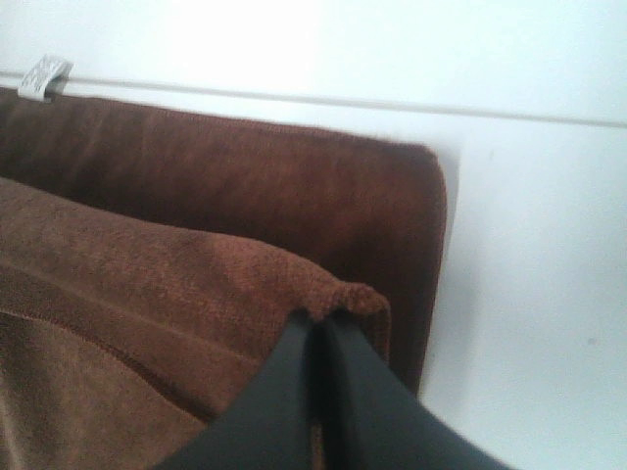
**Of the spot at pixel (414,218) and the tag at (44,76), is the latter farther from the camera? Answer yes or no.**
Yes

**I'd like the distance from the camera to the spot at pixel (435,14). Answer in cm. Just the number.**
23.4

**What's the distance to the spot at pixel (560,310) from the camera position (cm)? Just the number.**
18.6

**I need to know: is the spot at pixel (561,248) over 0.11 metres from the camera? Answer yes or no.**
Yes

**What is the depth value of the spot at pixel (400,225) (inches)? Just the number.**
8.6

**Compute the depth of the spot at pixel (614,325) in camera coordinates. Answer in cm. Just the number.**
17.9

